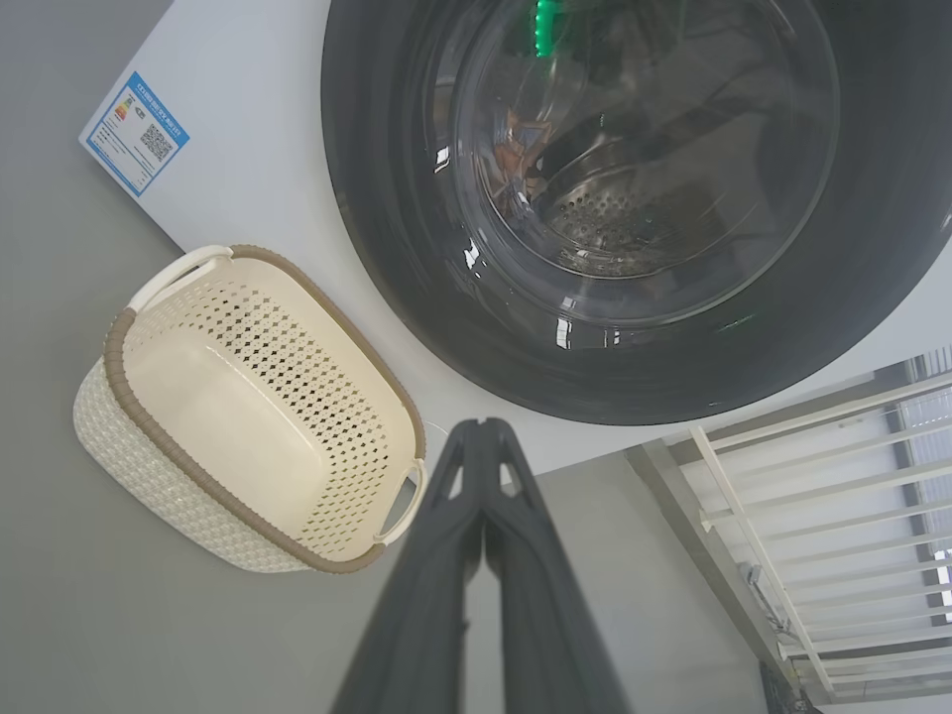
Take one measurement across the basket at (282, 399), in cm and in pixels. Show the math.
Physical size ≈ 23.9 cm
Edges: (163, 519), (354, 328)
Size in pixels = √((354 - 163)² + (519 - 328)²) = 270 px
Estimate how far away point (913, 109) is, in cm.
30.1
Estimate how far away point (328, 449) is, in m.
0.578
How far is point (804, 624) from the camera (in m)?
1.788
